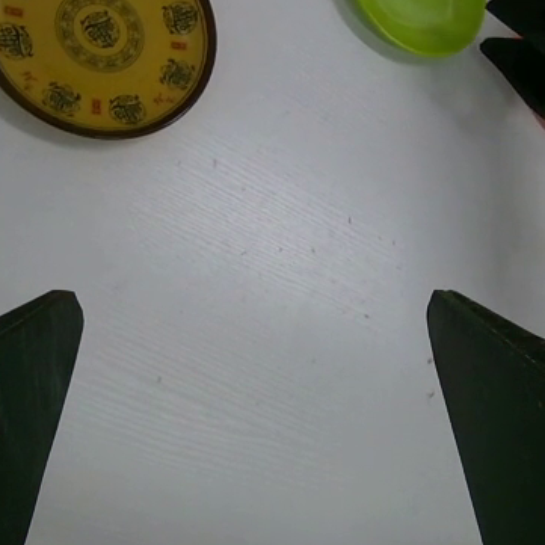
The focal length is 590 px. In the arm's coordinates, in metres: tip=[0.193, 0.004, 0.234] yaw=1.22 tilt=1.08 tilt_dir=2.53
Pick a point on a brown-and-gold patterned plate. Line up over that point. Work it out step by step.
Brown-and-gold patterned plate: pixel (91, 14)
Where the gripper would land: (95, 309)
Gap right in the image ≈ -0.011 m
Gap up in the image ≈ 0.183 m
Image right, in the arm's axes = (cos(yaw), sin(yaw)) = (cos(1.22), sin(1.22)) = (0.344, 0.939)
Image up, in the arm's axes = (-sin(yaw), cos(yaw)) = (-0.939, 0.344)
Move = gap right × image right + gap up × image up = -0.011 × (0.344, 0.939) + 0.183 × (-0.939, 0.344) = (-0.176, 0.053) m
Target = tip + move = (0.193, 0.004) + (-0.176, 0.053) = (0.017, 0.057) m
Length of the move = √((-0.176)² + 0.053²) = 0.184 m
Lined up before moving (within 0.02 m)? 0.184 ≥ 0.02, so no
